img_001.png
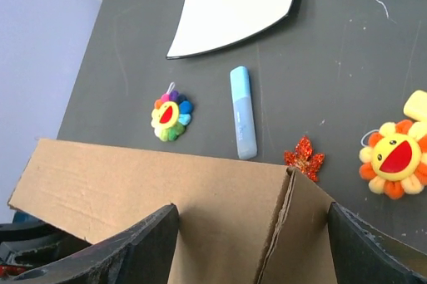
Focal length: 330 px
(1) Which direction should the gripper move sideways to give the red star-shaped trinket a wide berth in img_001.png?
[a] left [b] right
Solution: [a] left
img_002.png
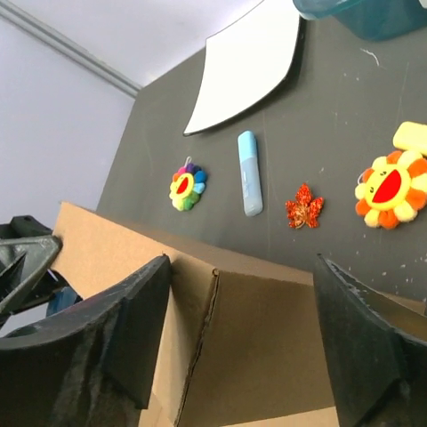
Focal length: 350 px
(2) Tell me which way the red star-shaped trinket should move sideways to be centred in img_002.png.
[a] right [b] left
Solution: [b] left
